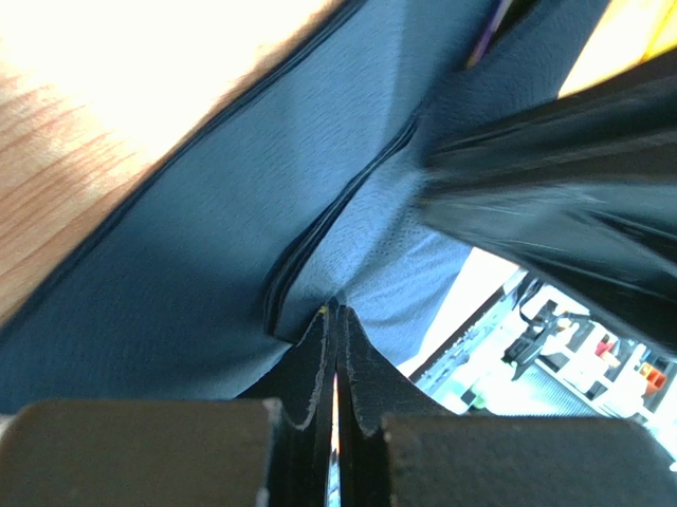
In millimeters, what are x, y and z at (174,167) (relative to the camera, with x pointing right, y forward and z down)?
(-26, 71, -13)

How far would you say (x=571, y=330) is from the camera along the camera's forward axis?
13.494ft

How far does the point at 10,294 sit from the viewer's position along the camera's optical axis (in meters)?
0.065

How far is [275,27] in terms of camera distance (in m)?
0.071

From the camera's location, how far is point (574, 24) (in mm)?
143

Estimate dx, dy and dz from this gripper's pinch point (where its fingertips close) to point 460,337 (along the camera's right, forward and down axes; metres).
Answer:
(0.117, 0.282, 0.060)

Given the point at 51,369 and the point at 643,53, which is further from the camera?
the point at 643,53

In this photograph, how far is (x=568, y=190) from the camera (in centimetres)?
9.9

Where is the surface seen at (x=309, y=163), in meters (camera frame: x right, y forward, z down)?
(-0.006, 0.096, -0.019)

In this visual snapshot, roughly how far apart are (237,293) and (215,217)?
25mm

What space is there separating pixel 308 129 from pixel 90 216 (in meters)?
0.042

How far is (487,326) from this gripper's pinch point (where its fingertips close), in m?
0.393

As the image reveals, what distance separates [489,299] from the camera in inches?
17.51

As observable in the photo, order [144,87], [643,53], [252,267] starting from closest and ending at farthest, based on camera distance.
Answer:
[144,87]
[252,267]
[643,53]

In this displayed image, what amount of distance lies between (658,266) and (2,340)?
0.139 metres

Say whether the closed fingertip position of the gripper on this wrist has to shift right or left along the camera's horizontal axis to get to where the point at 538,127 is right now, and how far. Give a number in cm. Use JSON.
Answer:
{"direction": "right", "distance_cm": 4.9}

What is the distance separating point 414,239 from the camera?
0.149 metres

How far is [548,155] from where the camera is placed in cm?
10.8

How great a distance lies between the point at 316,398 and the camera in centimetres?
7.6

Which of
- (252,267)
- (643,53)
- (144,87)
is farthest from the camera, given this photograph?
(643,53)

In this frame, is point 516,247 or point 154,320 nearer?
point 154,320

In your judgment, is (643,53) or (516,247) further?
(643,53)

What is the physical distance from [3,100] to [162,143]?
21 mm

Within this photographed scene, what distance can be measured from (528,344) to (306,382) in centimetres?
428.2

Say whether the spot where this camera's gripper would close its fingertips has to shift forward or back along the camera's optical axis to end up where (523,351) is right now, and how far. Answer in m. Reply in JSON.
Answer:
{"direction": "forward", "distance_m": 3.801}

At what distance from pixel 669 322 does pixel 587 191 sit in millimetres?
49

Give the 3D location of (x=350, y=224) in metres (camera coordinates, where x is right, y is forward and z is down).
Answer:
(0.003, 0.121, -0.008)
